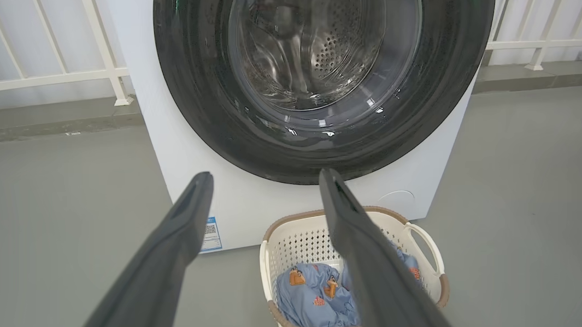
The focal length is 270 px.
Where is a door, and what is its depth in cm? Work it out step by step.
Location: (187, 77)
Edges: (160, 62), (480, 62)
Apparent span = 480 − 160 = 320 px
Physical span ≈ 47.2 cm
Distance from the camera = focal length × physical span ÷ apparent span = 270 × 47.2 ÷ 320 = 39.8 cm
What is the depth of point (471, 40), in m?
0.39
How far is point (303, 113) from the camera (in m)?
0.49
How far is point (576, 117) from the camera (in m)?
1.08
